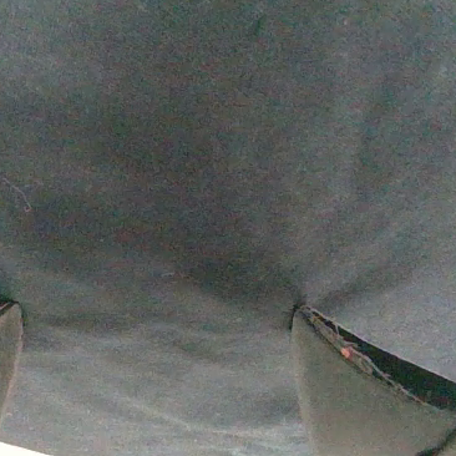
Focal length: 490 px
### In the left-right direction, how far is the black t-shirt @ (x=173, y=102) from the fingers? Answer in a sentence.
It comes to 0.2 inches right.

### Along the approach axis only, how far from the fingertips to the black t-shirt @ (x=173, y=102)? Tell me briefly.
Roughly 0.2 inches ahead of the tips.

